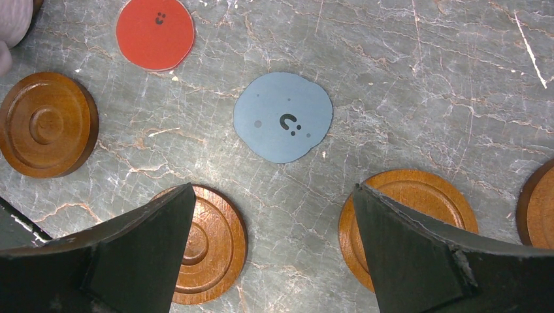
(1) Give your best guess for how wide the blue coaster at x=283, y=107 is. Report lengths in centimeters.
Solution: 8.3 cm
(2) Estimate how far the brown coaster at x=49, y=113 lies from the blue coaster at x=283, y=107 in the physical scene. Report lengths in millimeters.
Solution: 243 mm
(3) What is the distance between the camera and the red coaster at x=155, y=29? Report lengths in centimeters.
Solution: 28.1 cm
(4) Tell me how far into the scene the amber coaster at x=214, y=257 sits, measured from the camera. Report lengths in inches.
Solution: 10.1 in
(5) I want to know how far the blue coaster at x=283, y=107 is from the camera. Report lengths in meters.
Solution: 0.258 m
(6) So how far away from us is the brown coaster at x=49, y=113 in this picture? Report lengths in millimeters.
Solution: 289 mm
